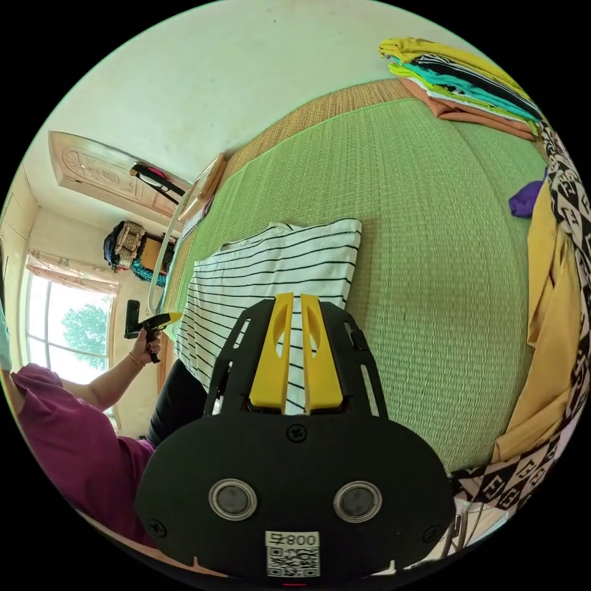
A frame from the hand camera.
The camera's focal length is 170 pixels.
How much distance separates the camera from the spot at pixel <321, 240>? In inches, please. 9.9 in.
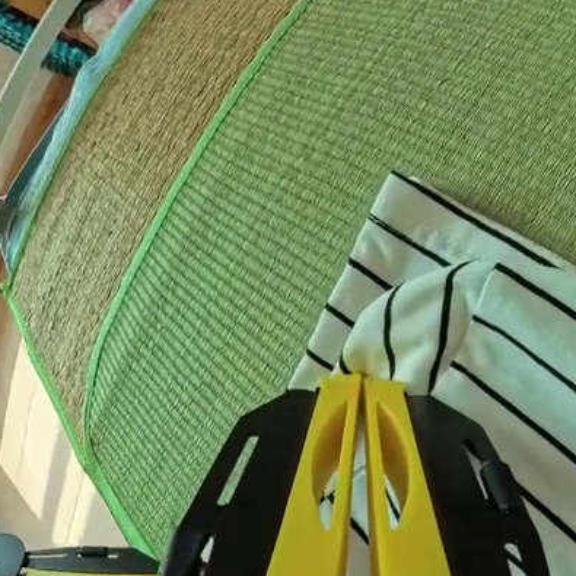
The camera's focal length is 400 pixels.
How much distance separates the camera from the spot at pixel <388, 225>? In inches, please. 7.9 in.
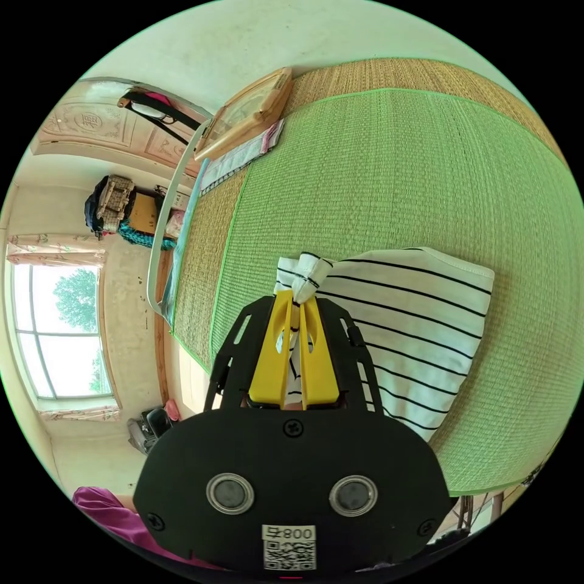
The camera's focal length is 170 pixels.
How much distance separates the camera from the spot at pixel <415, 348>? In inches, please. 7.0 in.
